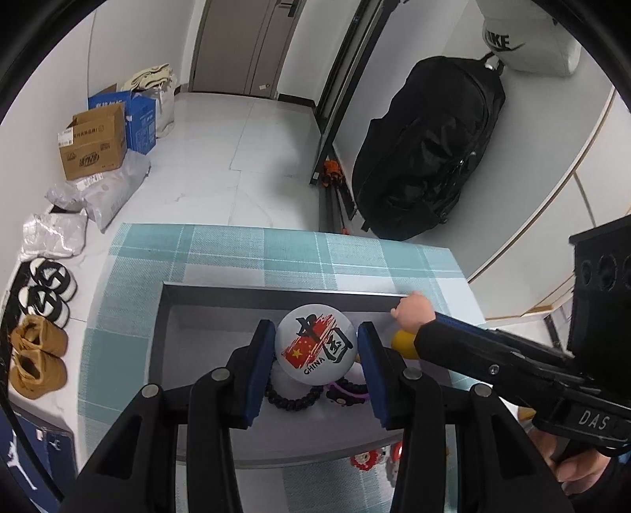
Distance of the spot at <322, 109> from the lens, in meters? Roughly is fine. 1.75
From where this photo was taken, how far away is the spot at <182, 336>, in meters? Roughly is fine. 0.16
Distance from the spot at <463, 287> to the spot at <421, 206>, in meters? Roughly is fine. 0.20
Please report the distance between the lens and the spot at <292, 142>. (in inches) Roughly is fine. 52
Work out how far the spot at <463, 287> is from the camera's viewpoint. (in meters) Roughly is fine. 0.29
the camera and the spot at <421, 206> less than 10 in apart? no
